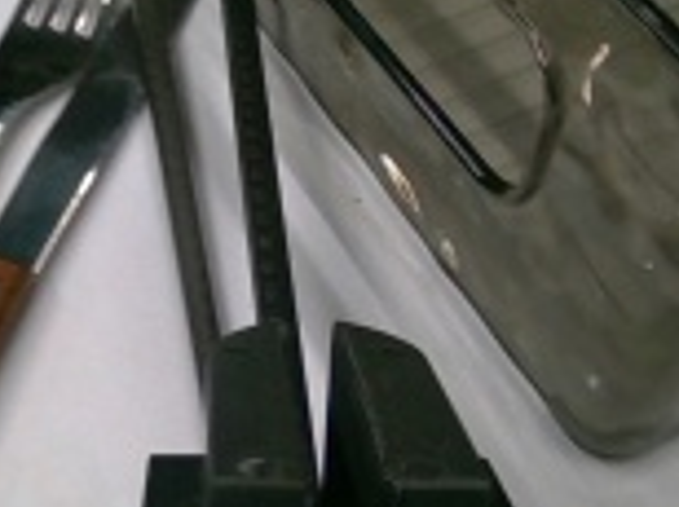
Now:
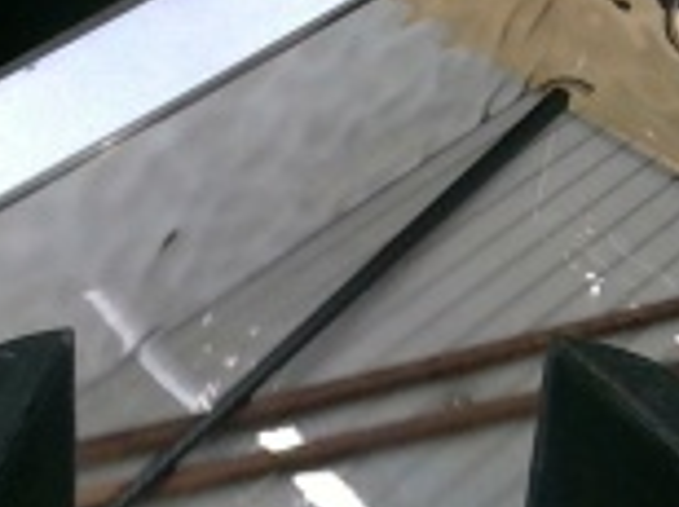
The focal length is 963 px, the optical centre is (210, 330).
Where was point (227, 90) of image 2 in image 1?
out of view
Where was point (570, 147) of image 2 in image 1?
out of view
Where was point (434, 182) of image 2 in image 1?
out of view
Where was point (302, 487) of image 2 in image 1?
out of view
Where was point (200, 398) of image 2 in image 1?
out of view
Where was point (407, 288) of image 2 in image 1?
out of view
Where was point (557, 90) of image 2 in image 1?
out of view
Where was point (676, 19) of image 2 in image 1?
out of view
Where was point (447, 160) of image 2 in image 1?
out of view
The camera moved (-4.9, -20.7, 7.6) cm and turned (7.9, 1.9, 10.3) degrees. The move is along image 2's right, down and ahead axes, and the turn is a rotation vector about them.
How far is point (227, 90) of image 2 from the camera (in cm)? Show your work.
Match in image 1: out of view, so can't triangulate
Estimated depth ≈ 24.3 cm
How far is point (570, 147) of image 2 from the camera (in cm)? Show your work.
Match in image 1: out of view, so can't triangulate
Estimated depth ≈ 31.1 cm
